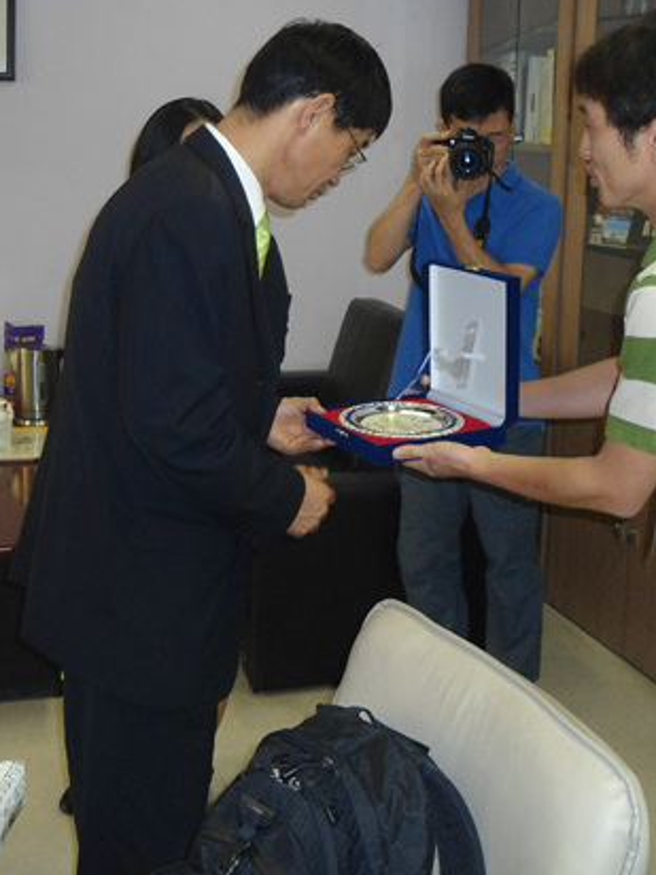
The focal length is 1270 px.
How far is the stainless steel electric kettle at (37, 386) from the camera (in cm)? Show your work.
Edges: (33, 348), (33, 426)
Actual span ≈ 27.1 cm
Span in pixels = 426 - 348 = 78 px
Distance from the camera = focal length · actual span / span in pixels = 1270 · 27.1 / 78 = 441.2 cm
